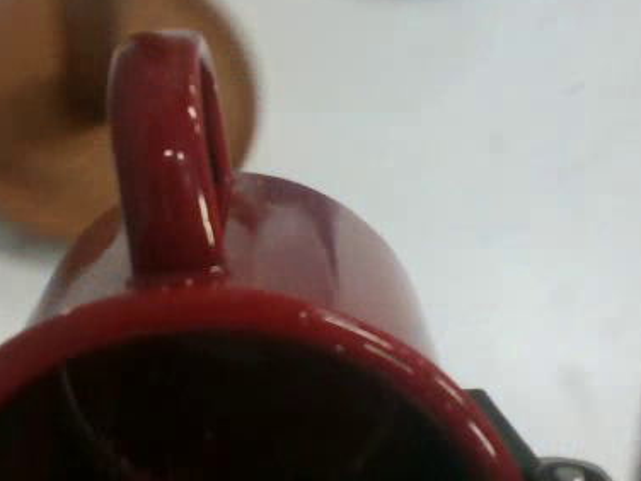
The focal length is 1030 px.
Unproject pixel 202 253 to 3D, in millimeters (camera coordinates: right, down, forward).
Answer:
(-14, 2, 125)

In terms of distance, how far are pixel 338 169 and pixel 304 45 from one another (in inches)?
2.59

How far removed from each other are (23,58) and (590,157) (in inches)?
10.60

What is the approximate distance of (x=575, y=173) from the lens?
0.501 metres

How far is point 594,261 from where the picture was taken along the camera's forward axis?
0.487 metres

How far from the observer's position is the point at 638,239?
495 millimetres

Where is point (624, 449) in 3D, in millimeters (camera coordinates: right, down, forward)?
(133, 92, 460)

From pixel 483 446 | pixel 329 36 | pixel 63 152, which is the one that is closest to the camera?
pixel 483 446

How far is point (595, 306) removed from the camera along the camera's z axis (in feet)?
1.574

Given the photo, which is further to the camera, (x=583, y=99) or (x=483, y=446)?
(x=583, y=99)

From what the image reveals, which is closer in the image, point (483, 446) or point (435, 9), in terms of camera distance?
point (483, 446)

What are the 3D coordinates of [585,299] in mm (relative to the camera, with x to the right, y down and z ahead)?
(122, 27, 480)

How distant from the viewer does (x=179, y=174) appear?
0.406 ft

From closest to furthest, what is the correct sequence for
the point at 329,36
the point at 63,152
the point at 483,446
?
the point at 483,446 < the point at 63,152 < the point at 329,36

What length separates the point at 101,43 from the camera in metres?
0.387

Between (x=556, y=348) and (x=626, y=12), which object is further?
(x=626, y=12)

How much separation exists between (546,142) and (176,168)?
0.402 metres

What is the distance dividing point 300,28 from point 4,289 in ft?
0.616

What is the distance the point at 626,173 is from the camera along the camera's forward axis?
50.6 cm

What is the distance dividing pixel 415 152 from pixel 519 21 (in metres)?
0.095

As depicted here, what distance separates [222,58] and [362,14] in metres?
0.083

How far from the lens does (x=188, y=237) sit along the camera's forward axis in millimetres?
124

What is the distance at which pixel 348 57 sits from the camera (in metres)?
0.499
